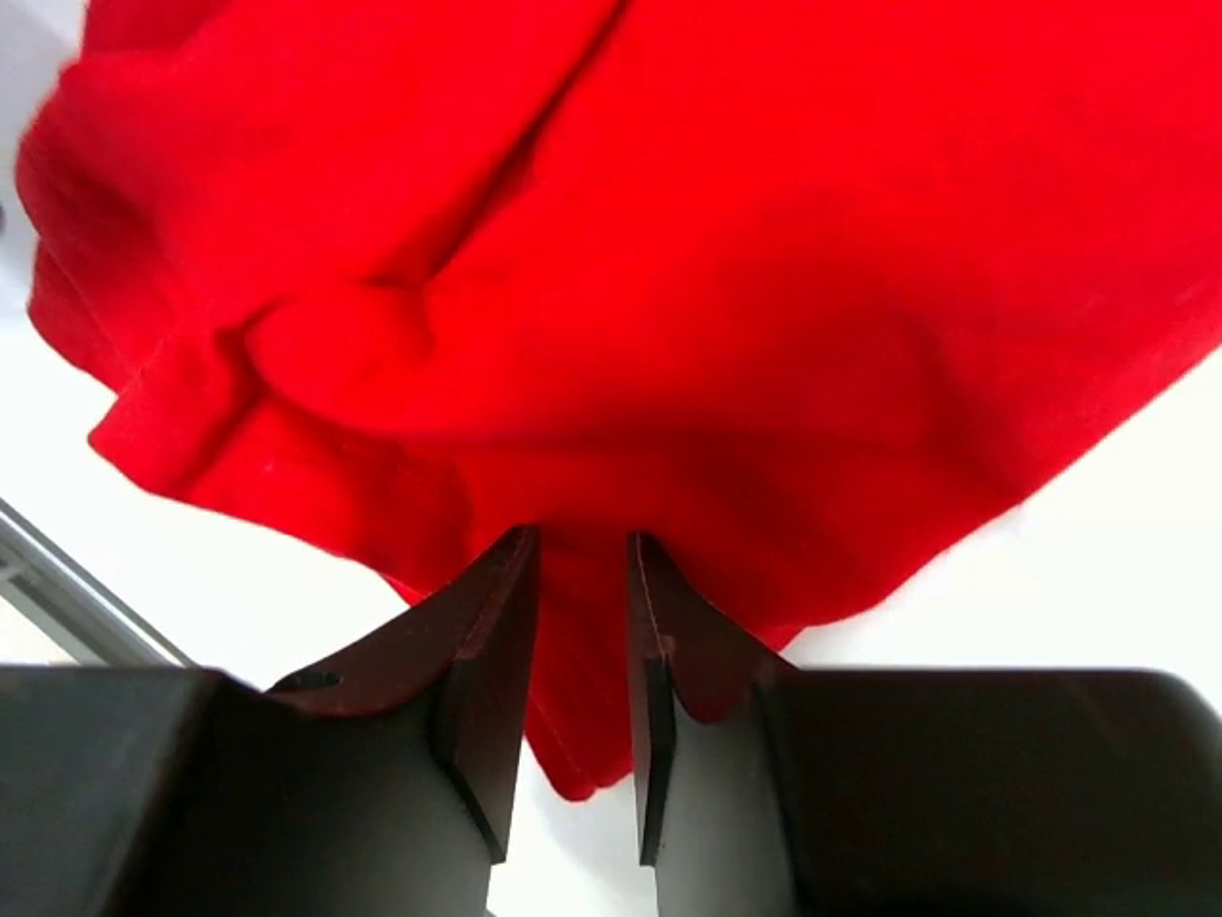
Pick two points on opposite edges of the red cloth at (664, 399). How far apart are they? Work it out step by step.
Actual span: about 19.1 cm
Endpoints: (119, 399), (1148, 399)
Span in the image = 1148 - 119 = 1029 px
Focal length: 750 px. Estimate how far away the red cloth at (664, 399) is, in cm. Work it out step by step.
Depth = focal length * actual span / span in the image = 750 * 19.1 / 1029 = 13.9 cm
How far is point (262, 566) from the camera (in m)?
0.188
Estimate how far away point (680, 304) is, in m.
0.131
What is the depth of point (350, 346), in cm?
14.6
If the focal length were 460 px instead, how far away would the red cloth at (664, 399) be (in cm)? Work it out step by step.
Depth = focal length * actual span / span in the image = 460 * 19.1 / 1029 = 8.5 cm
